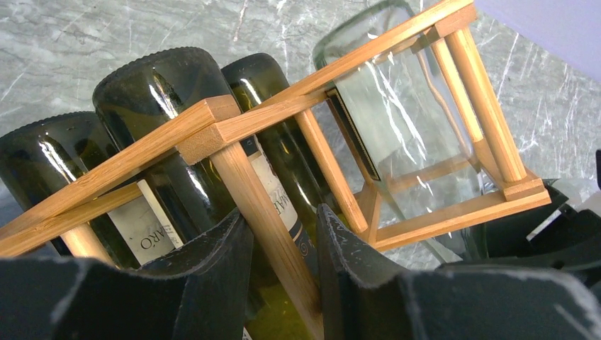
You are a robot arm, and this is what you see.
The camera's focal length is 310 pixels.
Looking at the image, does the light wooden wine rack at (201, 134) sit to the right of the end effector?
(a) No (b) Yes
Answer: (a) No
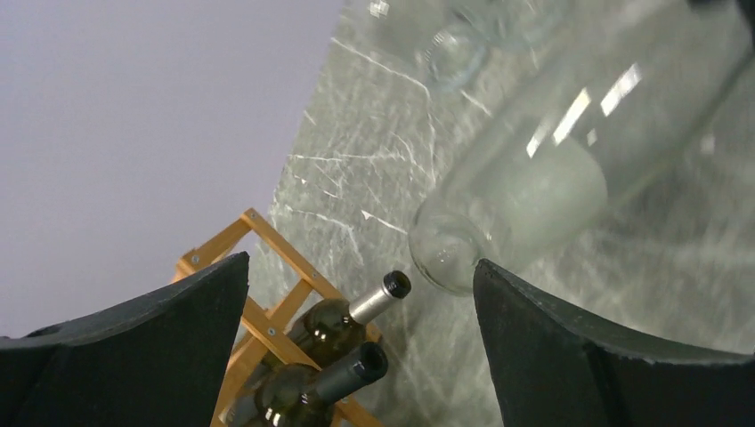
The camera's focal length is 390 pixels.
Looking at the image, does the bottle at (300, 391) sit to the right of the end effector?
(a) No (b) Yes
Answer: (a) No
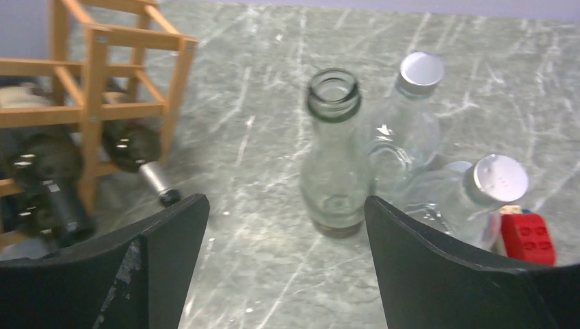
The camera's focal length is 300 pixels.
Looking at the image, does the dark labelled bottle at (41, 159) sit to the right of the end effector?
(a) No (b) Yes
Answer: (a) No
